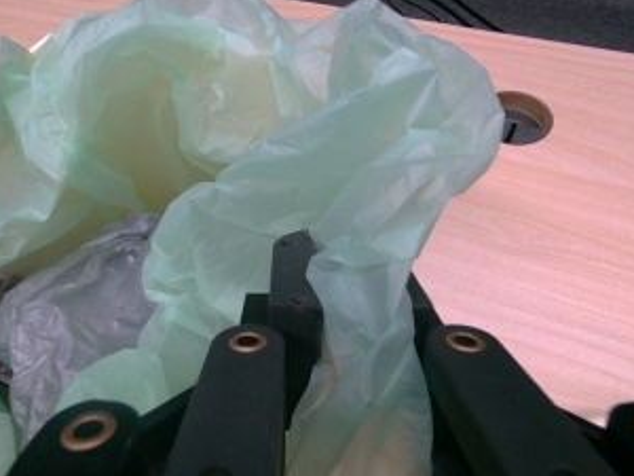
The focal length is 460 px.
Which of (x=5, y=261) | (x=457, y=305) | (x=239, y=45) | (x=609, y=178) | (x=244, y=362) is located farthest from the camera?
(x=609, y=178)

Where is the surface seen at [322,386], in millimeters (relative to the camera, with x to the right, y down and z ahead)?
(1, 26, 81)

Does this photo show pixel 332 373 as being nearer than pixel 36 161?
Yes

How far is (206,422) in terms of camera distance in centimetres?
5.6

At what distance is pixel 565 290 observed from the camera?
260 mm

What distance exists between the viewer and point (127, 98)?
17.4 cm

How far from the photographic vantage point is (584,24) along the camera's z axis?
4.201 feet

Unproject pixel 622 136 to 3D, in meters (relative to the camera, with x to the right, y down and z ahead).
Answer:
(0.198, -0.066, 0.308)

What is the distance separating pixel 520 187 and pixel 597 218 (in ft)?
0.150

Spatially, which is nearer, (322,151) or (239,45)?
(322,151)

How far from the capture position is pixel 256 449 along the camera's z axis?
0.171 ft

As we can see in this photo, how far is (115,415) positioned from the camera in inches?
2.33

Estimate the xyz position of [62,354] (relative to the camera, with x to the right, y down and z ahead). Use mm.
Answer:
(-103, 47, 178)

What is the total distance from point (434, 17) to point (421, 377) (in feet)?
4.795

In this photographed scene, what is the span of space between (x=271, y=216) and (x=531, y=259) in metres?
0.198

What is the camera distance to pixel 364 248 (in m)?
0.093

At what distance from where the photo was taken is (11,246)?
0.182m

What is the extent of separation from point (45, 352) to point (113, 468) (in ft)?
0.504

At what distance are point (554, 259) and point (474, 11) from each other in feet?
4.249

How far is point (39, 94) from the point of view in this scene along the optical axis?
17.0 centimetres

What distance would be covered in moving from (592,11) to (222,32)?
1495mm

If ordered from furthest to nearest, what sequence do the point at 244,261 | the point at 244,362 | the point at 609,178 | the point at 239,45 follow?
the point at 609,178 → the point at 239,45 → the point at 244,261 → the point at 244,362

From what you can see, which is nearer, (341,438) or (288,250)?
(341,438)
